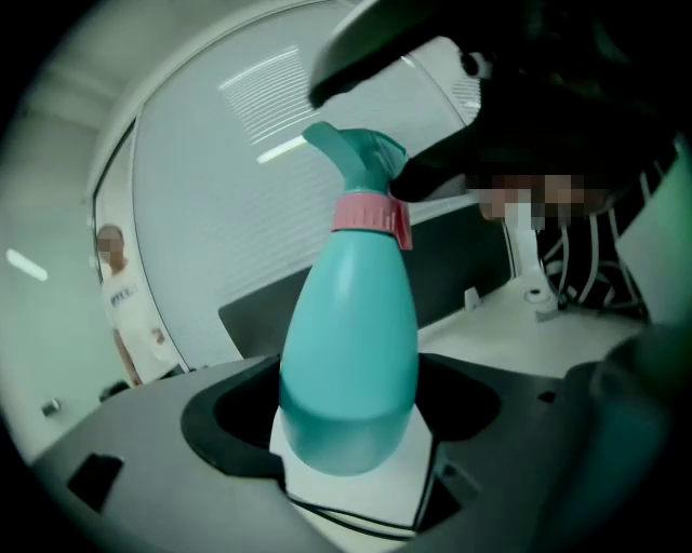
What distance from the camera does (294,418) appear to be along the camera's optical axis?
0.072 metres

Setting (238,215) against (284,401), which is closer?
(284,401)

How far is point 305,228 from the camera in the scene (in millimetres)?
398

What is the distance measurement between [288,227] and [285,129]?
292mm

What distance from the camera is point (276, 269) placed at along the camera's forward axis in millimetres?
413

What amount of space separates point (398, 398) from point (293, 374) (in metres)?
0.055

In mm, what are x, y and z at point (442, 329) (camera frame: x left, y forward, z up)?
(-227, 346, -127)

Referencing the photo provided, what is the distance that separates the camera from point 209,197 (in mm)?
377

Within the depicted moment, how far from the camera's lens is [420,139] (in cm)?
35.3

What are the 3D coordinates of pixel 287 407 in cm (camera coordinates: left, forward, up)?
(3.5, 7.7, -7.7)

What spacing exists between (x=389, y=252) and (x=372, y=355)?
52 millimetres

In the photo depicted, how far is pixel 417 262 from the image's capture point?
0.353 metres

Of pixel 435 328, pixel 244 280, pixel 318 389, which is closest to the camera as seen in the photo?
pixel 318 389

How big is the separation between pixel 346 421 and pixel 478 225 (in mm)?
469

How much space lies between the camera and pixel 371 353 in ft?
0.224

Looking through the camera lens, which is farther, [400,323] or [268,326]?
[268,326]

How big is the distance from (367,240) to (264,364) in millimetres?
87

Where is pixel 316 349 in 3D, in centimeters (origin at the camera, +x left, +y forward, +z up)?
(1.4, 7.2, -3.4)

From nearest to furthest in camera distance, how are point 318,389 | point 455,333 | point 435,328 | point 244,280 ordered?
point 318,389
point 455,333
point 435,328
point 244,280

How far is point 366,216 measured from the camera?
0.271ft

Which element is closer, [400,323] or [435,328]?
[400,323]

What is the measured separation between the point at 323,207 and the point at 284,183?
12.7cm

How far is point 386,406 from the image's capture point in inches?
2.57
